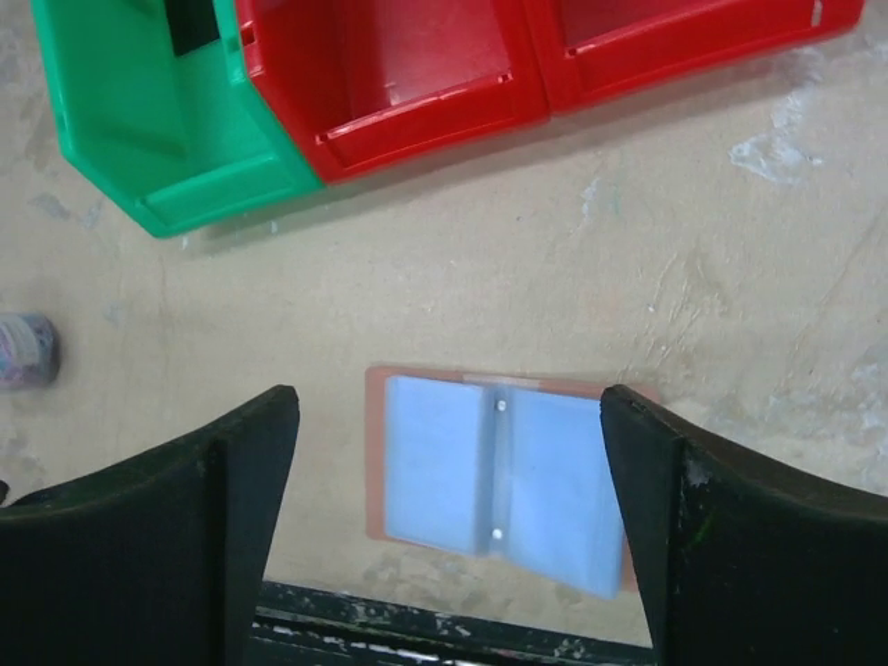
The small jar — how far ahead of the fingertips along the approach axis, in mm? Format: JSON
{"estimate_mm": 159}
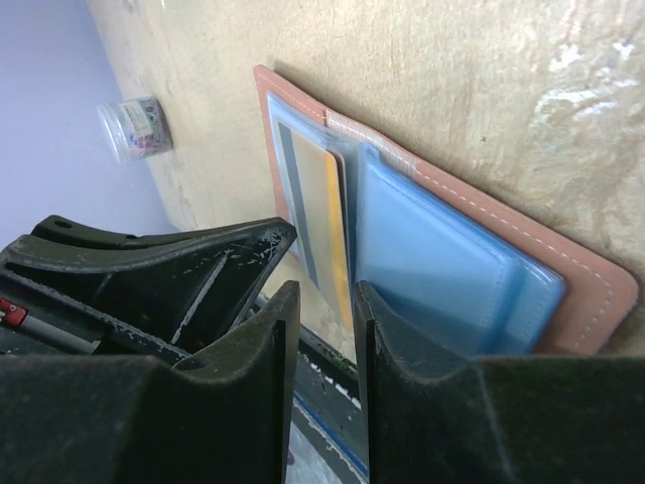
The small jar — how far ahead of the fingertips along the approach axis, in mm? Format: JSON
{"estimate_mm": 255}
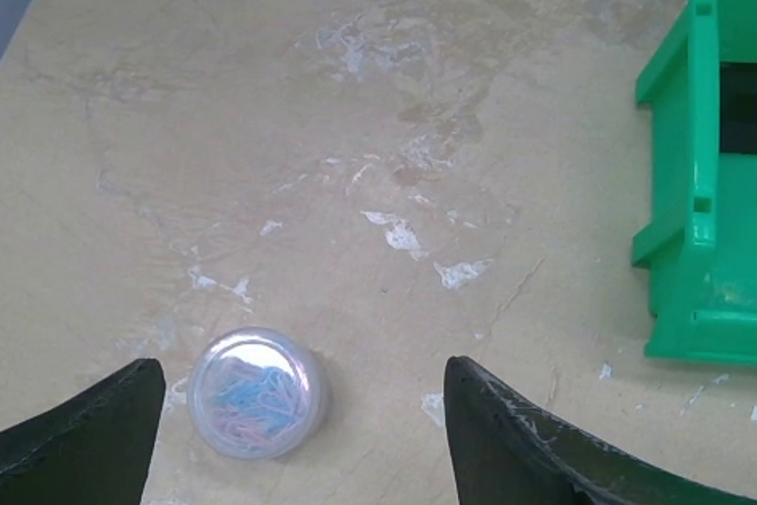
The green bin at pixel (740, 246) — how far ahead of the fingertips along the approach axis, in mm? Format: JSON
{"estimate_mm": 137}
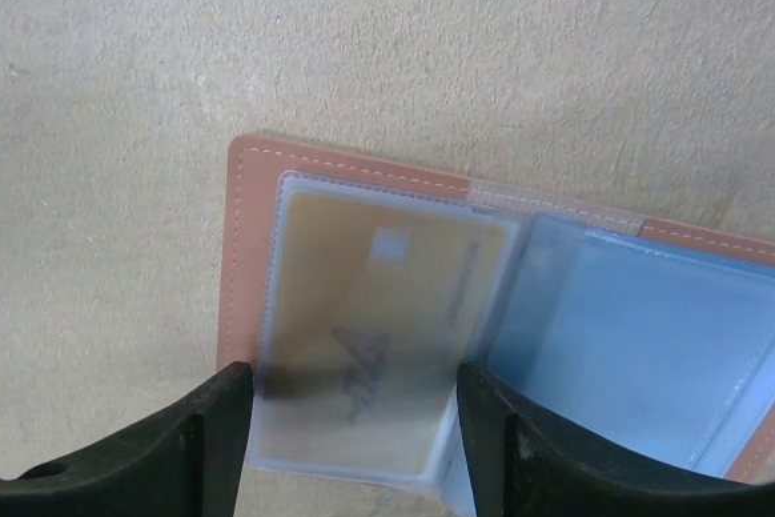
The gold credit card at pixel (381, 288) — how far ahead of the fingertips along the approach axis, in mm? Format: JSON
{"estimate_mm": 15}
